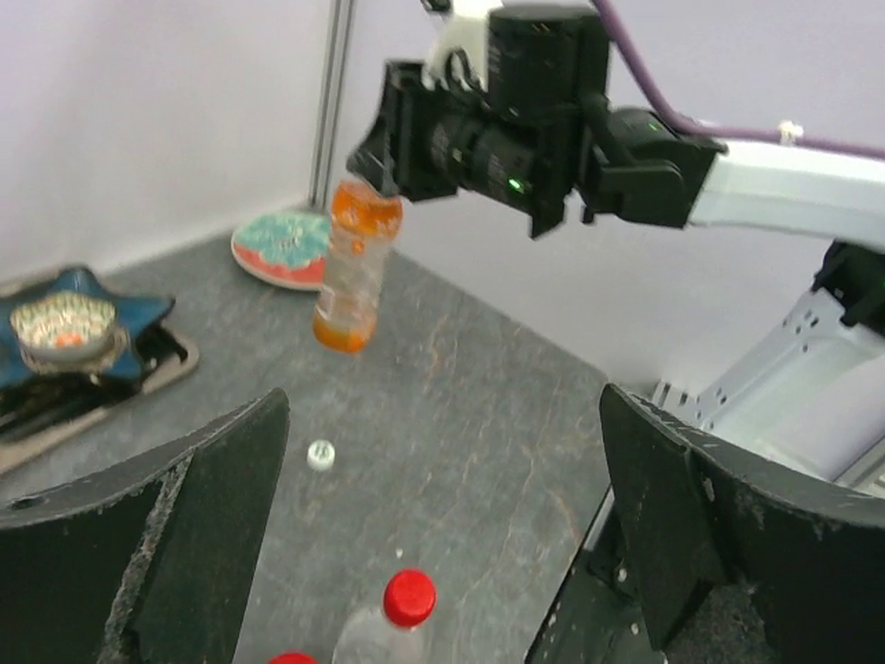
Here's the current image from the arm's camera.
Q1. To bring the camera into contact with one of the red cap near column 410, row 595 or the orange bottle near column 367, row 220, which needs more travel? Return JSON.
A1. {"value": "the orange bottle"}

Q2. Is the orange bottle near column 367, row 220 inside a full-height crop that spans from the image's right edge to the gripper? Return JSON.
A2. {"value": "no"}

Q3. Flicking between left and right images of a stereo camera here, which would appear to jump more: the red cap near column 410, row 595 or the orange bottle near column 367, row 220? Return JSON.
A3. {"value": "the red cap"}

